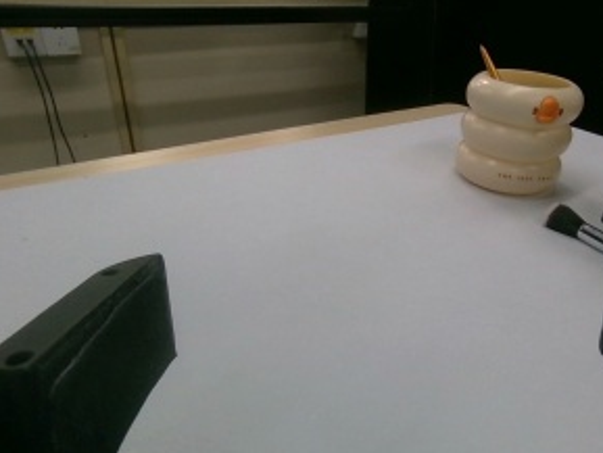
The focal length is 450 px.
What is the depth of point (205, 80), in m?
1.527
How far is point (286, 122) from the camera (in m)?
1.776
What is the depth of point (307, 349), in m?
0.244
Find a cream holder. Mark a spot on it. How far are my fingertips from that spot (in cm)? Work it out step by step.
Where the fingertips would meet: pixel (378, 270), depth ≈ 11.4 cm
Cream holder: pixel (526, 107), depth ≈ 38.1 cm
Ahead = object depth - fingertip depth = 38.1 - 11.4 = 26.7 cm
Right of the fingertips ≈ 14.8 cm
Down from the fingertips ≈ -12.0 cm
Total distance = √(ahead² + right² + down²) = √(26.7² + 14.8² + (-12.0)²) = 32.8 cm
